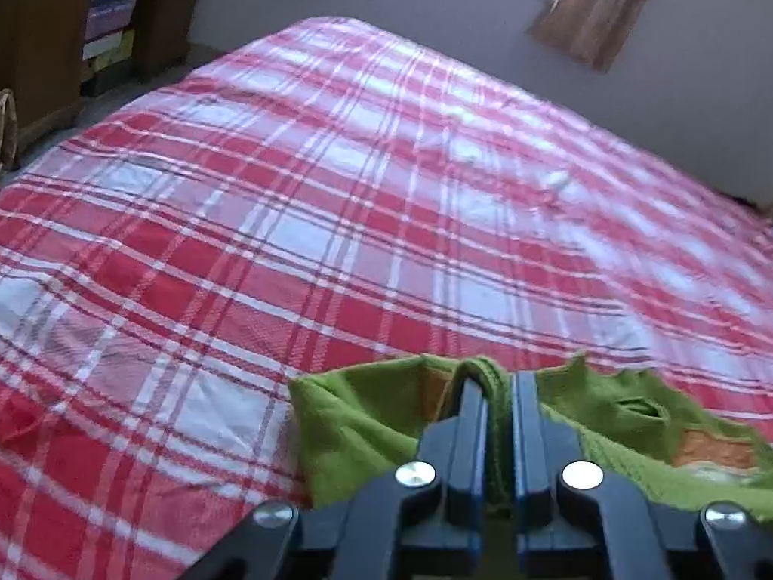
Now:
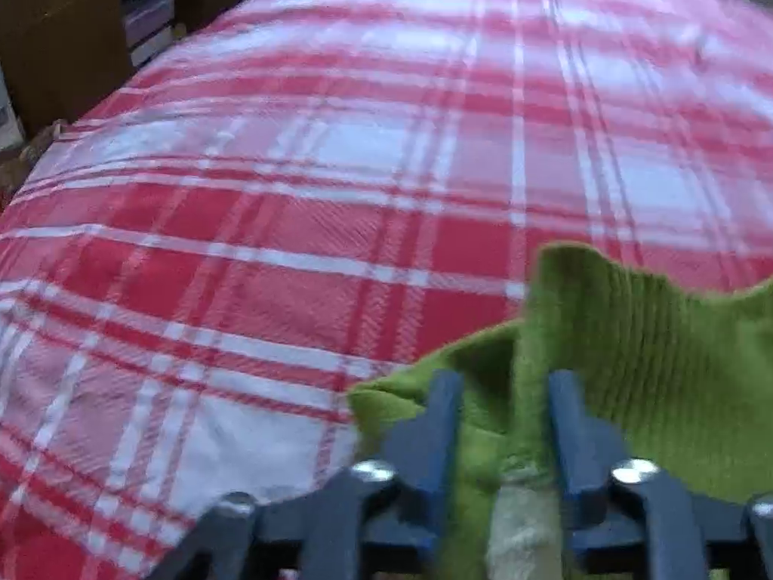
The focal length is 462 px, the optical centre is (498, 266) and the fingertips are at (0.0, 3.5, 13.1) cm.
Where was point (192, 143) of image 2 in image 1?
[184, 200]
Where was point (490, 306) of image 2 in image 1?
[365, 353]
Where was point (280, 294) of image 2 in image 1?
[247, 322]
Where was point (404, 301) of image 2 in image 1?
[317, 341]
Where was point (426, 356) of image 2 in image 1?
[330, 372]
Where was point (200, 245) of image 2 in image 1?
[195, 279]
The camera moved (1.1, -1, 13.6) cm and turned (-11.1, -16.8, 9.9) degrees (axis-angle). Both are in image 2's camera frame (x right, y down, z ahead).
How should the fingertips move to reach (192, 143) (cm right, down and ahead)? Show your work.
Same point in image 1: (184, 200)
Lens distortion: too large to triangulate
Depth ≈ 21.9 cm
Right of the camera ≈ -17.8 cm
Down from the camera ≈ -7.2 cm
Offset = (right, down, depth) - fingertips = (-17.8, -7.2, 21.9) - (0.0, 3.5, 13.1) = (-17.8, -10.7, 8.8) cm
Between the fingers? no
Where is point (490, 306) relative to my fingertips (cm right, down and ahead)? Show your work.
Same point in image 1: (365, 353)
Lens distortion: too large to triangulate
Depth ≈ 17.6 cm
Right of the camera = (x - centre x) · depth / focal length = (490 - 498) · 17.6 / 462 = -0.3 cm
Down from the camera = (y - centre y) · depth / focal length = (306 - 266) · 17.6 / 462 = 1.5 cm
Offset = (right, down, depth) - fingertips = (-0.3, 1.5, 17.6) - (0.0, 3.5, 13.1) = (-0.3, -2.0, 4.5) cm
Between the fingers? no
